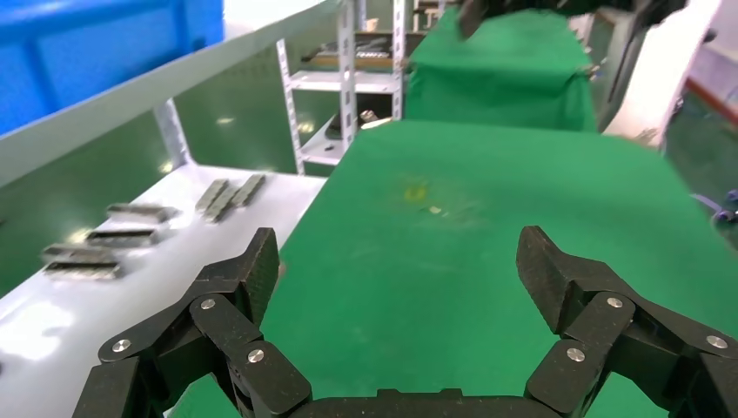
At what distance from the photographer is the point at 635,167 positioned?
2.045 feet

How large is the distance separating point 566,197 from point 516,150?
5.80 inches

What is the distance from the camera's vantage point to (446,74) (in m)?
1.083

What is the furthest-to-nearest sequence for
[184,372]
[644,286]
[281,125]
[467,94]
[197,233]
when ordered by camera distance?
1. [281,125]
2. [467,94]
3. [197,233]
4. [644,286]
5. [184,372]

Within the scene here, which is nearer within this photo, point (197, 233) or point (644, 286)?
point (644, 286)

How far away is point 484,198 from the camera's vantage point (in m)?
0.578

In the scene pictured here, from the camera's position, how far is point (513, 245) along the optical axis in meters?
0.498

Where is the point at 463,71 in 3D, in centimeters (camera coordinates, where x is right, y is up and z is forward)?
(26.5, 40.2, 107.1)

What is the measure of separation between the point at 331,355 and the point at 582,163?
0.534m

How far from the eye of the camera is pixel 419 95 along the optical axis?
1.129 metres

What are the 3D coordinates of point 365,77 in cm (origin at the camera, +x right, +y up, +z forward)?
(-1.3, 44.8, 124.0)

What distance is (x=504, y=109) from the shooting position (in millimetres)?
1112

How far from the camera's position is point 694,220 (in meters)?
0.519

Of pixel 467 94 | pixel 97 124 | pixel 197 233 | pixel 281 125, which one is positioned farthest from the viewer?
pixel 281 125

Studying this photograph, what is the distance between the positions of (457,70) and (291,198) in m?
0.645

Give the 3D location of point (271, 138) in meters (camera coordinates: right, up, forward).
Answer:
(-0.624, 0.472, 2.391)

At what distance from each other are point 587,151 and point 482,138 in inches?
7.25

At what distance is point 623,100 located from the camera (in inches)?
51.32

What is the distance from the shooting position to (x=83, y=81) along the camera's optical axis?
0.764ft

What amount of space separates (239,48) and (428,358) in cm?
34.8

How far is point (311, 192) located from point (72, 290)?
0.404 metres

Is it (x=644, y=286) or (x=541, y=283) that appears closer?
(x=541, y=283)
